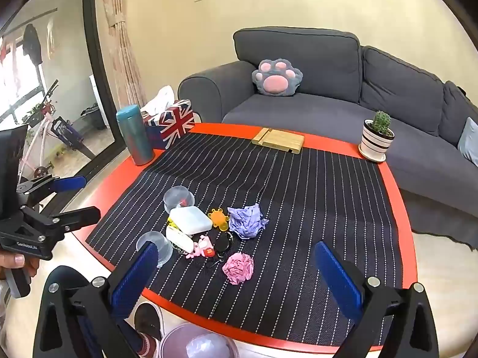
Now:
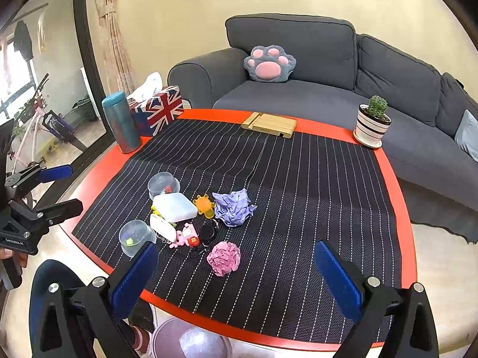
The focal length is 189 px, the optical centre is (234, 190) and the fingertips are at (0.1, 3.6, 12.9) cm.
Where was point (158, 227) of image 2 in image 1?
[175, 239]
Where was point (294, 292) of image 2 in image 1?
[302, 299]
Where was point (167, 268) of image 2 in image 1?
[183, 277]
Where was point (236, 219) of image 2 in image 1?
[250, 232]
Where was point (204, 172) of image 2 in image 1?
[218, 187]
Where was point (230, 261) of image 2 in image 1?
[244, 270]
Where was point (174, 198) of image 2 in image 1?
[190, 211]
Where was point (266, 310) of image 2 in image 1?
[277, 315]
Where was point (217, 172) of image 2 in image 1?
[230, 187]
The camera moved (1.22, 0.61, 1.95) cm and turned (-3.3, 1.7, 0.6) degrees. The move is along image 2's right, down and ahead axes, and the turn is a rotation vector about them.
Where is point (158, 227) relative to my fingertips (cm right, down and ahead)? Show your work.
In image 1: (175, 239)
Lens distortion: too large to triangulate
Depth ≈ 25.2 cm
Right of the camera ≈ -10.9 cm
Down from the camera ≈ 5.4 cm
From the fingertips = (right, down, depth) − fingertips = (-10.9, 5.4, 25.2) − (0.1, 3.6, 12.9) = (-11.0, 1.8, 12.3) cm
Between the fingers? no
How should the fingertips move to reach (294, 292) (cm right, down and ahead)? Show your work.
In image 1: (302, 299)
Lens distortion: too large to triangulate
Depth ≈ 19.7 cm
Right of the camera ≈ 7.3 cm
Down from the camera ≈ 12.5 cm
From the fingertips = (right, down, depth) − fingertips = (7.3, 12.5, 19.7) − (0.1, 3.6, 12.9) = (7.2, 8.9, 6.8) cm
Between the fingers? no
